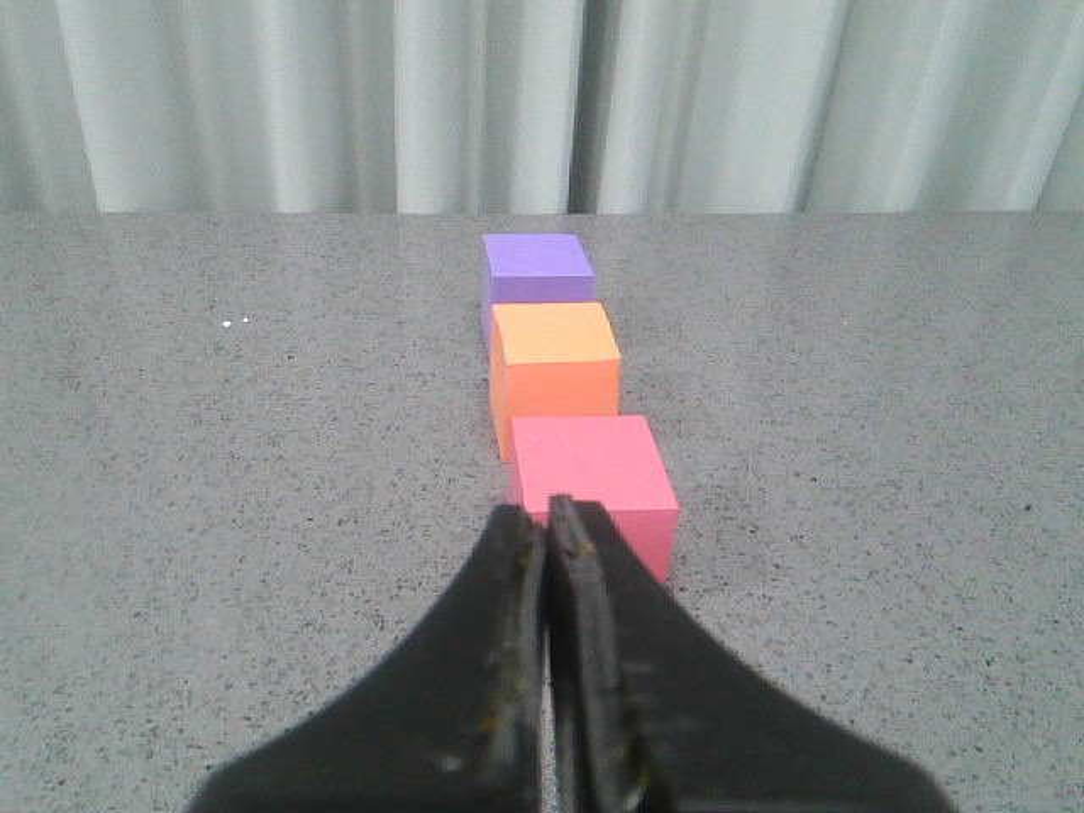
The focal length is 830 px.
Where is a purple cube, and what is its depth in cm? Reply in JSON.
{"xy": [529, 266], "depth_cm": 49.1}
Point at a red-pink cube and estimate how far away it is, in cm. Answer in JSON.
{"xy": [603, 461], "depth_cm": 33.9}
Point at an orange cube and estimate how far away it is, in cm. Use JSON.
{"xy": [554, 356], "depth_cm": 40.4}
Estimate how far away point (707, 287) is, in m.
0.616
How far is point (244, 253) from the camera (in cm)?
61.2
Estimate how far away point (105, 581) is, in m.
0.348
